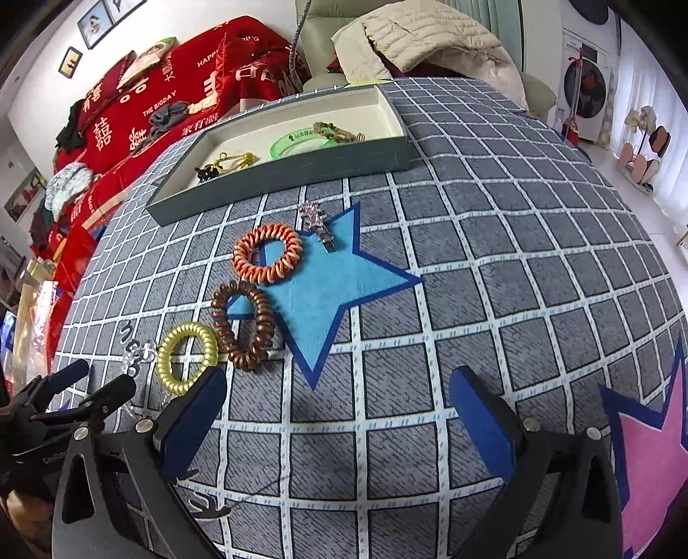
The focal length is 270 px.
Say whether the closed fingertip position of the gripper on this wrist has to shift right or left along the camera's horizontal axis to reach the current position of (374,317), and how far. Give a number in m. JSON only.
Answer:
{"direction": "right", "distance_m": 0.020}

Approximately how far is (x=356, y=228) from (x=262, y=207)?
3.80 inches

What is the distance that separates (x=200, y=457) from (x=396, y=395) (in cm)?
12.1

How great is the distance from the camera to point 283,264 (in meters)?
0.172

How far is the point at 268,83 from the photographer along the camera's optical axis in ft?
2.409

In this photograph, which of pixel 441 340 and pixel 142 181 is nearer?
pixel 441 340

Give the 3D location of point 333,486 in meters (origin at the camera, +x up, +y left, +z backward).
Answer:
(-0.094, 0.002, -0.104)

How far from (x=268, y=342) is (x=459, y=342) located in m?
0.106

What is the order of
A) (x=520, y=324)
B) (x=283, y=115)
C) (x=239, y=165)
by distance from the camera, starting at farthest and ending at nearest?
(x=283, y=115) > (x=239, y=165) > (x=520, y=324)

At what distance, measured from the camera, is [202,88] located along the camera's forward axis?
1.073m

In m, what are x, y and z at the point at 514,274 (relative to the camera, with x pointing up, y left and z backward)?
(0.013, -0.114, -0.142)

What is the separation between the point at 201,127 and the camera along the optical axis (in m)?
0.886

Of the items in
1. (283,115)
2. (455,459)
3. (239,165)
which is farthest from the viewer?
(283,115)

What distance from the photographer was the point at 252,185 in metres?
0.228

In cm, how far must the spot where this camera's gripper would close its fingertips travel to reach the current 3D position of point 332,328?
2.8

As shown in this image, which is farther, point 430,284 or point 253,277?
point 253,277

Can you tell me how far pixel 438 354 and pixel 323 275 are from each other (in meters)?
0.087

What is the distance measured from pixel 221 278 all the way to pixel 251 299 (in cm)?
5.0

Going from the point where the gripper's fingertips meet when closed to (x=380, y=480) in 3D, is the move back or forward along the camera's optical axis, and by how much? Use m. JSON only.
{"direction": "back", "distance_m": 0.027}

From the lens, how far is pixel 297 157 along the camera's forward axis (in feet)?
0.672

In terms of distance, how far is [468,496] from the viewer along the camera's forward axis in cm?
8.7

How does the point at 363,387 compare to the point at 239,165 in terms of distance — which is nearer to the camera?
the point at 363,387

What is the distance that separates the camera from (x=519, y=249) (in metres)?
0.150

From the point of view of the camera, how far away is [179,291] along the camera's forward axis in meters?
0.196

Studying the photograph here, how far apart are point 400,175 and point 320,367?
17.4cm

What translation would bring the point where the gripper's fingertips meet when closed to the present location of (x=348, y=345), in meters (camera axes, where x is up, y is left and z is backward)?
(0.008, -0.006, -0.014)

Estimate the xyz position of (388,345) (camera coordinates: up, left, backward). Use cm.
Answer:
(-2.8, -2.8, -13.9)
